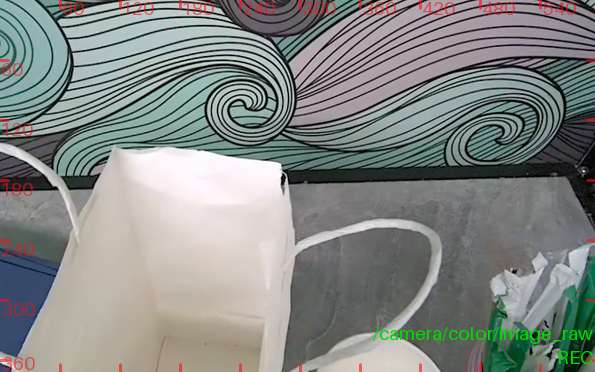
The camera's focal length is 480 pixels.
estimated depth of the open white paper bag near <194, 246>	370 millimetres
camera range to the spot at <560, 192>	667 millimetres
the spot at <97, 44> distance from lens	537 millimetres
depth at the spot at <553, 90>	643 millimetres
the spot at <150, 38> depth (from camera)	539 millimetres
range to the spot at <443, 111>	653 millimetres
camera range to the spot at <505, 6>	557 millimetres
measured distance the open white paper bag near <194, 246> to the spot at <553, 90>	501 millimetres
